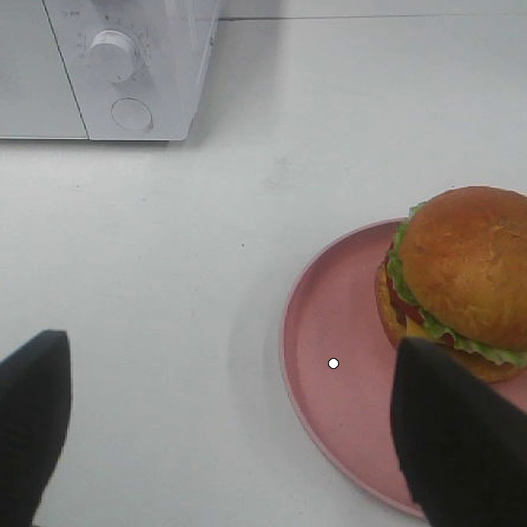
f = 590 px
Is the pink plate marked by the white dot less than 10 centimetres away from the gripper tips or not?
no
